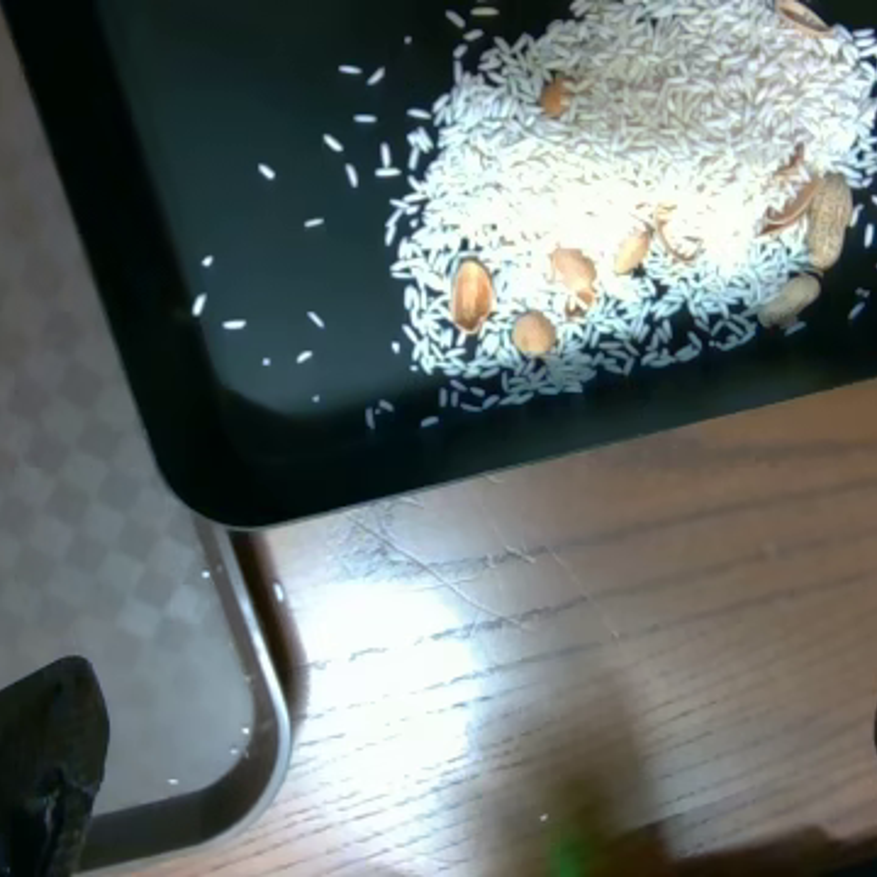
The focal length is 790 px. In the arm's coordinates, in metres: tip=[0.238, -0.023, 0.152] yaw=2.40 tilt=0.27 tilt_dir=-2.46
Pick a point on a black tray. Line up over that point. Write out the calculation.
Black tray: at (193, 88)
Going straight down, the gripper lands at: (458, 480)
Offset right in the image ≈ -0.078 m
Offset up in the image ≈ 0.112 m
Image right, in the arm's axes = (cos(yaw), sin(yaw)) = (cos(2.40), sin(2.40)) = (-0.737, 0.675)
Image up, in the arm's axes = (-sin(yaw), cos(yaw)) = (-0.675, -0.737)
Move = offset right · image right + offset up · image up = -0.078 · (-0.737, 0.675) + 0.112 · (-0.675, -0.737) = (-0.018, -0.135) m
New position = tip + move = (0.238, -0.023) + (-0.018, -0.135) = (0.220, -0.158) m
Distance to move = √((-0.018)² + (-0.135)²) = 0.136 m
Lined up to begin with (within 0.02 m)? 0.136 ≥ 0.02, so no
